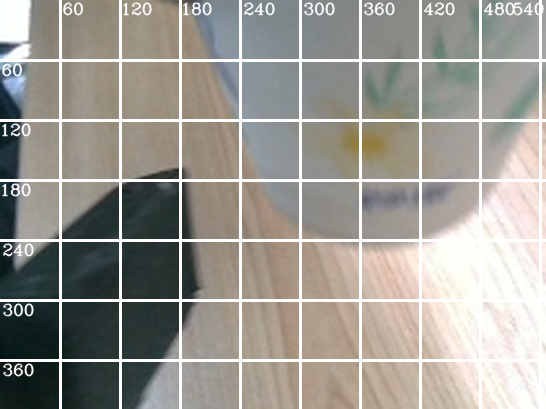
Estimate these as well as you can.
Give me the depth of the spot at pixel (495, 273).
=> ~7.2 inches
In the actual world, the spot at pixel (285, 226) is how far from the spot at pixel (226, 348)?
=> ~1.9 inches
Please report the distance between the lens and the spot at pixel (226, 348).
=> ~7.6 inches
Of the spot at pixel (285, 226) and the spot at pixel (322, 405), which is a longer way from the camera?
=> the spot at pixel (285, 226)
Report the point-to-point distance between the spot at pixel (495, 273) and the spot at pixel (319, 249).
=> ~2.4 inches
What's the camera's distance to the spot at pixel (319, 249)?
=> ~8.0 inches
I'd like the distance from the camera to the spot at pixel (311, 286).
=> ~7.8 inches
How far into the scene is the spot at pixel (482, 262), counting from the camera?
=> ~7.4 inches
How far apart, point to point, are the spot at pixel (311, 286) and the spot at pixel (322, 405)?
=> ~1.5 inches
